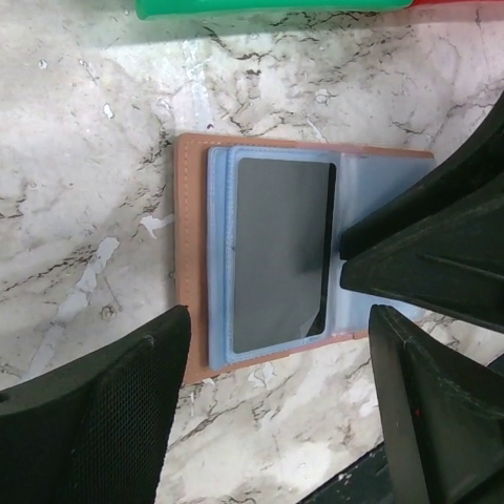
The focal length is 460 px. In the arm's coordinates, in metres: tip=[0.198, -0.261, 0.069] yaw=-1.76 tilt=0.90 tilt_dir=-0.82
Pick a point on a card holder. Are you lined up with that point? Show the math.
Card holder: at (295, 181)
Going straight down, the gripper lands at: (211, 283)
Error right in the image ≈ 0.042 m
Error up in the image ≈ 0.042 m
Image right, in the arm's axes = (cos(yaw), sin(yaw)) = (cos(-1.76), sin(-1.76)) = (-0.188, -0.982)
Image up, in the arm's axes = (-sin(yaw), cos(yaw)) = (0.982, -0.188)
Move = error right × image right + error up × image up = 0.042 × (-0.188, -0.982) + 0.042 × (0.982, -0.188) = (0.033, -0.049) m
Target = tip + move = (0.198, -0.261) + (0.033, -0.049) = (0.231, -0.310) m
Distance to move = √(0.033² + (-0.049)²) = 0.059 m
Lined up (within 0.02 m)? 0.059 ≥ 0.02, so no
